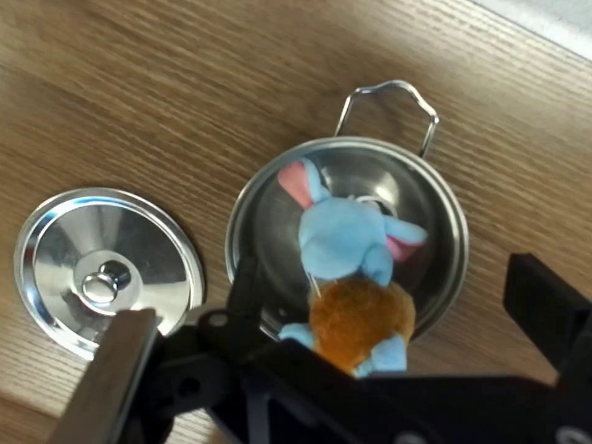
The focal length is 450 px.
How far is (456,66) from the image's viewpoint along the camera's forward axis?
0.196 m

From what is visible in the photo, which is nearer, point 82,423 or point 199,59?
point 82,423

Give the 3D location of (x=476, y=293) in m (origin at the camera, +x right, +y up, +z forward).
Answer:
(0.091, -0.036, 0.223)

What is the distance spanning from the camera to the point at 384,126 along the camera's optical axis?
20.6 cm

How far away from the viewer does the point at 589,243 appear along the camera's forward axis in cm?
21.0

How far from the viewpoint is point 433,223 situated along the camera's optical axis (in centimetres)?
21.2

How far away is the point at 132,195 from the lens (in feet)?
0.739

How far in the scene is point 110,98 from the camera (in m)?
0.215

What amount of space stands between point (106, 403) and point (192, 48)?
0.165 m

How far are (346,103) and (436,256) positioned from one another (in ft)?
0.277

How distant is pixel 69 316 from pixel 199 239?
0.084 m

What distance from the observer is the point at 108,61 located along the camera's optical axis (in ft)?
0.692

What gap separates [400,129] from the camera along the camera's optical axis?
0.205m

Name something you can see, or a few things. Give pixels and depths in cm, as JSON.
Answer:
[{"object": "metal pot", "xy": [460, 246], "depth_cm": 20.9}, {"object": "lid", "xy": [111, 265], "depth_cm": 23.5}, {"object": "toy", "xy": [349, 261], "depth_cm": 18.3}]

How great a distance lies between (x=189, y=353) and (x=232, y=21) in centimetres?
15.1

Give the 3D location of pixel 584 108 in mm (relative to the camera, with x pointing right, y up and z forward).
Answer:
(126, 50, 194)

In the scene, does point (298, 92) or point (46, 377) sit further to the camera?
point (46, 377)

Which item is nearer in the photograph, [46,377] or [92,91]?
[92,91]
